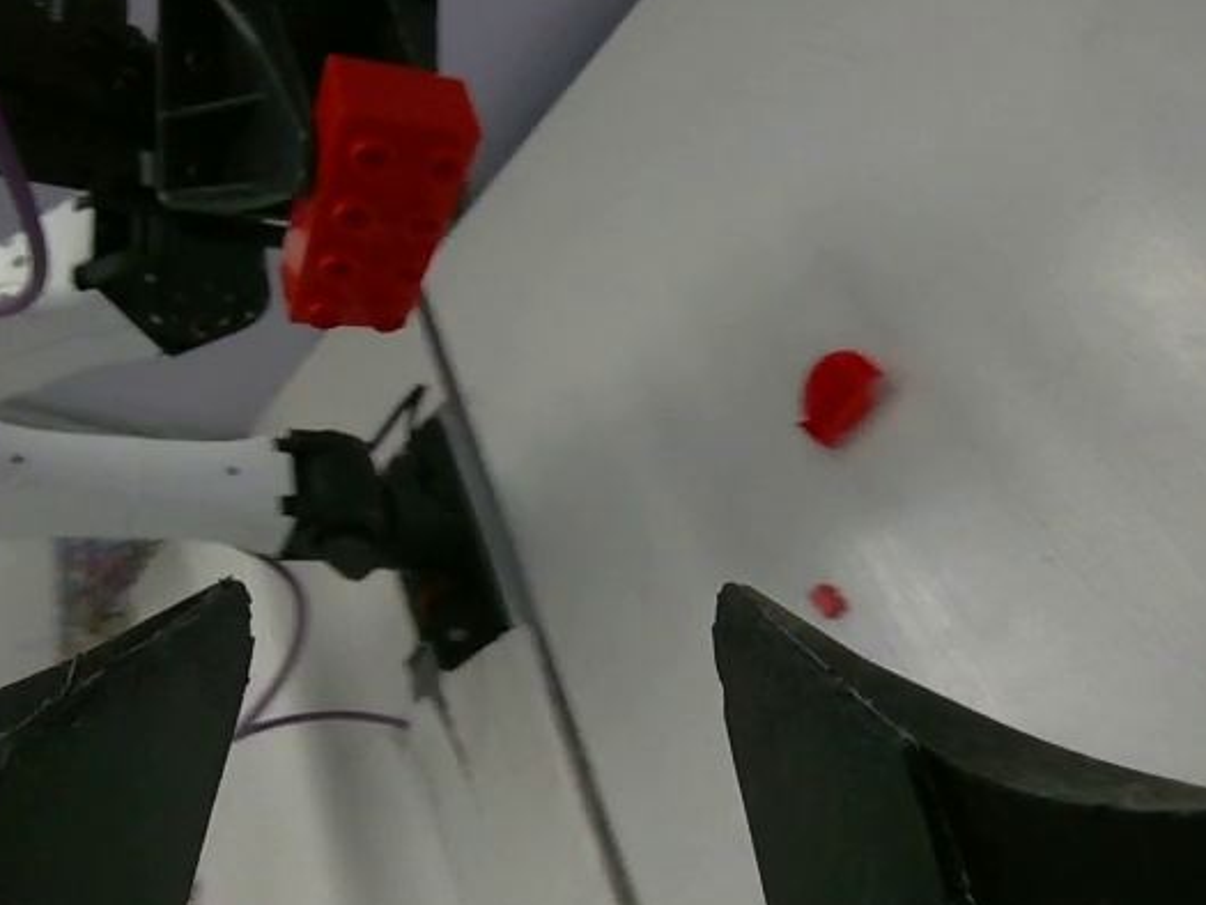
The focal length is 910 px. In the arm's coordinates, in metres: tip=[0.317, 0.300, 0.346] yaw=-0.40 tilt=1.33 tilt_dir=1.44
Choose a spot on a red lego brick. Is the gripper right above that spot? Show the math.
Red lego brick: at (398, 132)
Going straight down, the gripper lands at: (1106, 719)
Error right in the picture ≈ -0.019 m
Error up in the picture ≈ 0.103 m
Picture right, in the arm's axes = (cos(yaw), sin(yaw)) = (cos(-0.40), sin(-0.40)) = (0.921, -0.389)
Picture up, in the arm's axes = (-sin(yaw), cos(yaw)) = (0.389, 0.921)
Move = error right × picture right + error up × picture up = -0.019 × (0.921, -0.389) + 0.103 × (0.389, 0.921) = (0.023, 0.102) m
New position = tip + move = (0.317, 0.300) + (0.023, 0.102) = (0.340, 0.402) m
Distance to move = √(0.023² + 0.102²) = 0.105 m
Lined up (within 0.02 m)? 0.105 ≥ 0.02, so no
